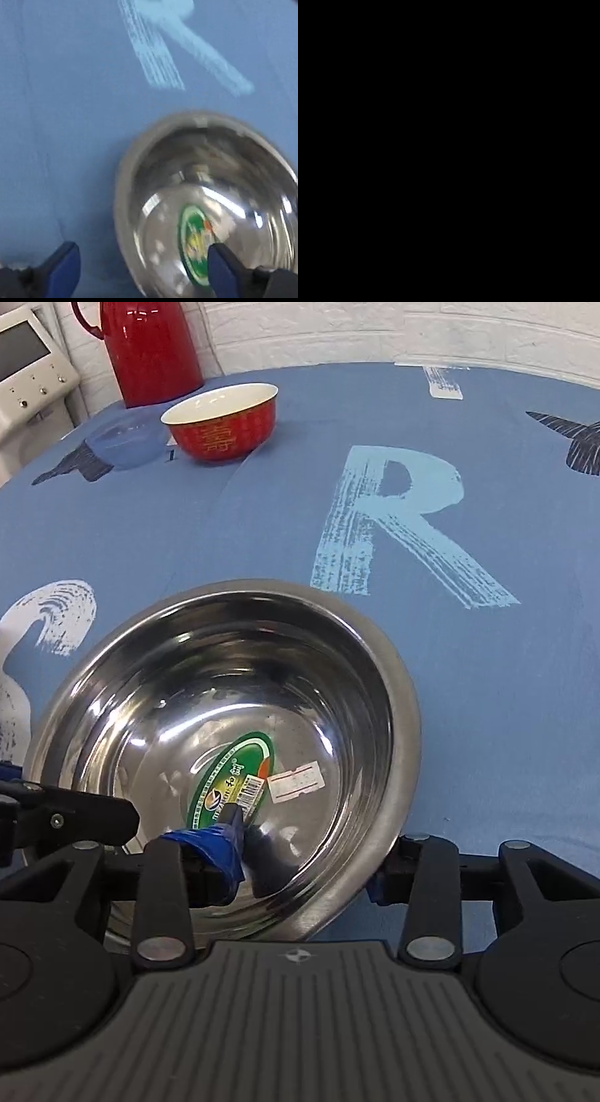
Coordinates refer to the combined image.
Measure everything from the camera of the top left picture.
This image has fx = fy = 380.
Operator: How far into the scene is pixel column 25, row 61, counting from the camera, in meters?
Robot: Roughly 0.26 m.
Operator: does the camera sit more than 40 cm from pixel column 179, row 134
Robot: No.
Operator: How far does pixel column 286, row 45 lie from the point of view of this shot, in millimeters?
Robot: Roughly 431 mm.
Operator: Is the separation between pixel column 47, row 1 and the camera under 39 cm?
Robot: Yes.
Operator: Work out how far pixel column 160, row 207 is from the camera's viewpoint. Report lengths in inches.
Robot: Roughly 9 in.
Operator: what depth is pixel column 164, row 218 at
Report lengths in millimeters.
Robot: Roughly 218 mm.
